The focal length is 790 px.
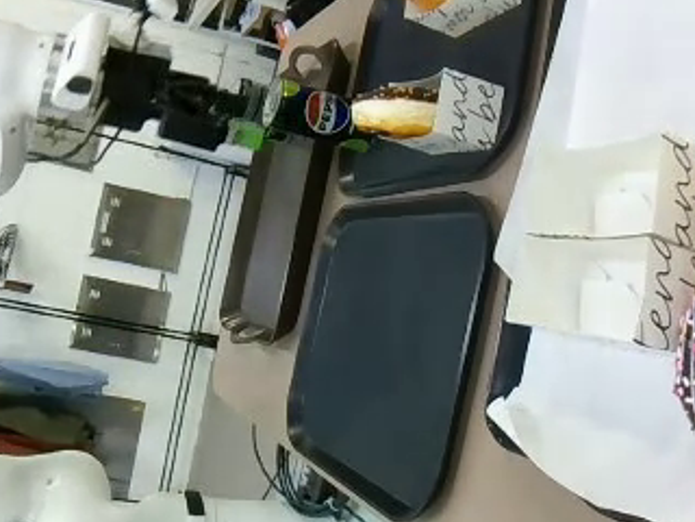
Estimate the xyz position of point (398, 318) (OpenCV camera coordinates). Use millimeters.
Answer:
(45, 50, 684)

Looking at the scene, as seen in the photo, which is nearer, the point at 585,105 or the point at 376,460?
the point at 585,105

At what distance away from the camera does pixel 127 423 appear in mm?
4235

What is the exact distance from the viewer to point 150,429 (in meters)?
4.278

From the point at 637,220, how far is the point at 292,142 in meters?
0.752

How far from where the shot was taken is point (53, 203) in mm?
3993

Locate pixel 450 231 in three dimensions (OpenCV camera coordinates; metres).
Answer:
(0.084, -0.024, 0.635)

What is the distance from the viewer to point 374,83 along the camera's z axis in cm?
84.2

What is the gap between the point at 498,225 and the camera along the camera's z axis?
576mm

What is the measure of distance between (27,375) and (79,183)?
1.083 metres

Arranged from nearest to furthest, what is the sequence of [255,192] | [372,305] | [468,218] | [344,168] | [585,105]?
[585,105], [468,218], [372,305], [344,168], [255,192]

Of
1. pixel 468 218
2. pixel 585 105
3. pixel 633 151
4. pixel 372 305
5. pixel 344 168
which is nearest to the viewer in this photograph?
pixel 633 151

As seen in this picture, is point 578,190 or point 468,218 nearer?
point 578,190

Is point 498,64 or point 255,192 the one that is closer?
point 498,64

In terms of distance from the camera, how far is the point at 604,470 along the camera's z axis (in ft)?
1.255

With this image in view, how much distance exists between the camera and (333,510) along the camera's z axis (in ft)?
3.401

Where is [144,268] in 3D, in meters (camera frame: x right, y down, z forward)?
(-1.103, 0.031, 4.189)

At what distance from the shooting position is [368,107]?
62.3cm

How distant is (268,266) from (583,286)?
2.283 feet

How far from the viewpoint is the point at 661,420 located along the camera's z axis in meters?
0.371

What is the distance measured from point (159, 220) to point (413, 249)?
12.073 feet

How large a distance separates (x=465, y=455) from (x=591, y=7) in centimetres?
32.3

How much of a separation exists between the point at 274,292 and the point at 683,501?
0.722m
